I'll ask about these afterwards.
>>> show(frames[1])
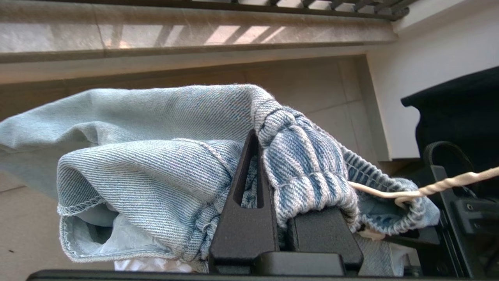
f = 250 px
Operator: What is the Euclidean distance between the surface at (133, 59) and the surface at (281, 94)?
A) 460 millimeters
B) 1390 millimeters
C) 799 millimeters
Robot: C
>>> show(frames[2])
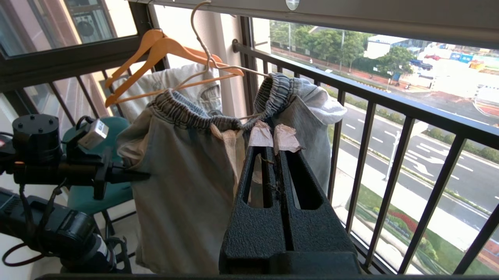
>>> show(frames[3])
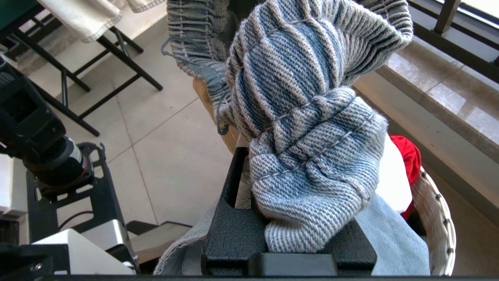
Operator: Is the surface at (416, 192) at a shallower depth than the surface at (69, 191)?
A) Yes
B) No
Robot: A
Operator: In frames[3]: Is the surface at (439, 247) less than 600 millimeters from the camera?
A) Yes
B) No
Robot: A
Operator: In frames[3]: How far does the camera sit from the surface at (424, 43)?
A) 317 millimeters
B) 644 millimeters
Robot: B
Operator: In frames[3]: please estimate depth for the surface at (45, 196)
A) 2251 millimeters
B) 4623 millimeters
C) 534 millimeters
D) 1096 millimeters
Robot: C
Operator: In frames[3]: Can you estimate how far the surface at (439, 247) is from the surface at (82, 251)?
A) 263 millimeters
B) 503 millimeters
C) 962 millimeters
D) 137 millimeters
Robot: B
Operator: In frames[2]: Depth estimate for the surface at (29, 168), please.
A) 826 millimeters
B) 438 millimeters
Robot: B
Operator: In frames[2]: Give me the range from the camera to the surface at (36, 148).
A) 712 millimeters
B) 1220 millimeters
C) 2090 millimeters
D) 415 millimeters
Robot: D
